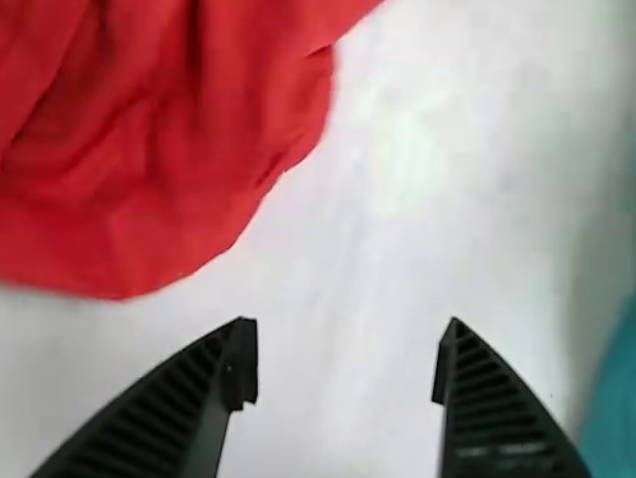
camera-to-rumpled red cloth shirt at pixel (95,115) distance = 8in.
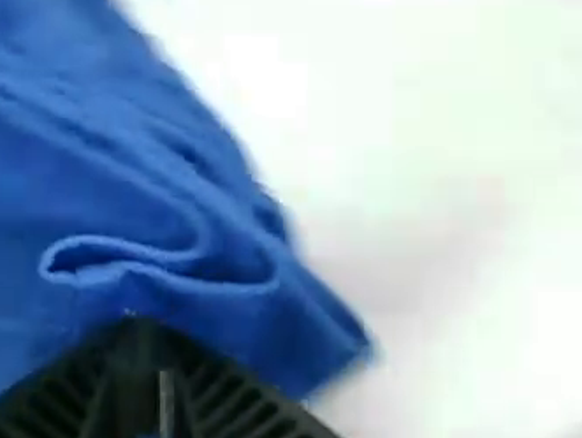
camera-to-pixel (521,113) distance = 6in.
